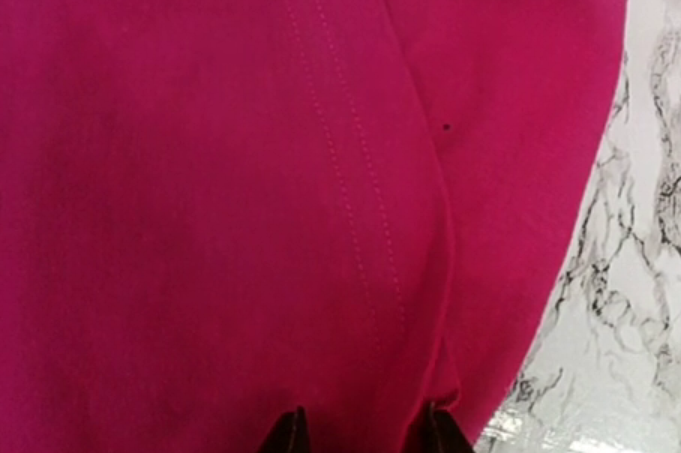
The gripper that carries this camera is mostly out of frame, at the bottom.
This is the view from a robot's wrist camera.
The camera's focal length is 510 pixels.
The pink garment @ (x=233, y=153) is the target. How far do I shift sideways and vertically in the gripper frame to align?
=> 2.9 centimetres to the left; 4.4 centimetres up
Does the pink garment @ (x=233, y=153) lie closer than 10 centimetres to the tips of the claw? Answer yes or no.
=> Yes
